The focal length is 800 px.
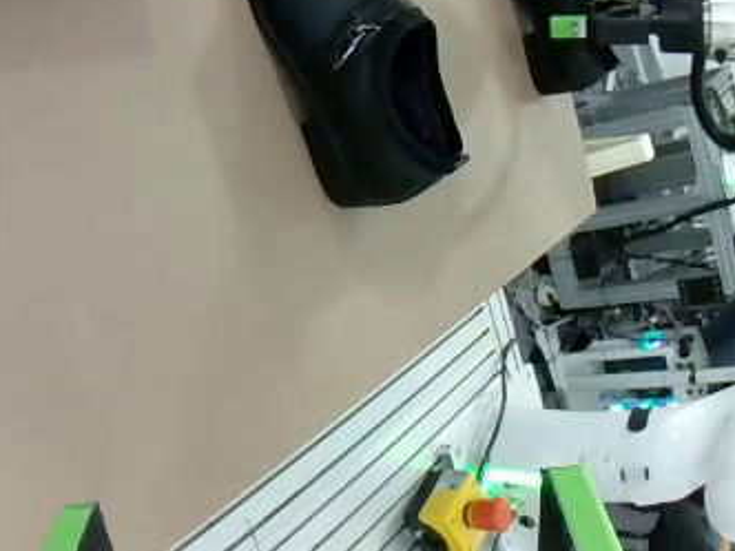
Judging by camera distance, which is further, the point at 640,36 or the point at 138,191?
the point at 640,36

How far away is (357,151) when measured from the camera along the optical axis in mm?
554

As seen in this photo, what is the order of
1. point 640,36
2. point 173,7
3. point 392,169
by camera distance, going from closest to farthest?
point 173,7, point 392,169, point 640,36

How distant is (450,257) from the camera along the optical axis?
72.4cm

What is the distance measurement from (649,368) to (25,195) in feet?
8.735

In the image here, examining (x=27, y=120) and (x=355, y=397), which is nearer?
(x=27, y=120)

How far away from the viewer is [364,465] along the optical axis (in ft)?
2.653

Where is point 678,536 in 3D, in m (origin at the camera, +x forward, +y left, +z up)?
(2.427, -1.034, -0.854)

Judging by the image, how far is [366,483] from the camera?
2.658 feet

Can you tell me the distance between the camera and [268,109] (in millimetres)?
556

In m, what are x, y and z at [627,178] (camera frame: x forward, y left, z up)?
(2.578, -0.869, 0.323)

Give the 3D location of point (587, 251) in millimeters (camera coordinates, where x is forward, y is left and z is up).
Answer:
(2801, -787, 87)

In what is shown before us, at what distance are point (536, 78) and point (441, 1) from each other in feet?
0.677

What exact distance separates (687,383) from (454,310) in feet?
7.191

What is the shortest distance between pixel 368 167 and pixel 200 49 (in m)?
0.141

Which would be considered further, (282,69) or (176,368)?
(282,69)

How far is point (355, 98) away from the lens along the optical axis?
53.5 cm

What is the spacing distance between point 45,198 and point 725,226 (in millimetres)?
2204

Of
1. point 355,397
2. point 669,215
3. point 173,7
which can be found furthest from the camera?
point 669,215

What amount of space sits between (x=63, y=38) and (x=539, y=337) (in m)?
2.450

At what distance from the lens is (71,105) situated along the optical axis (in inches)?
16.72

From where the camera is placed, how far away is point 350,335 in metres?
0.602

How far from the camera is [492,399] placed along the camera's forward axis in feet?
3.334
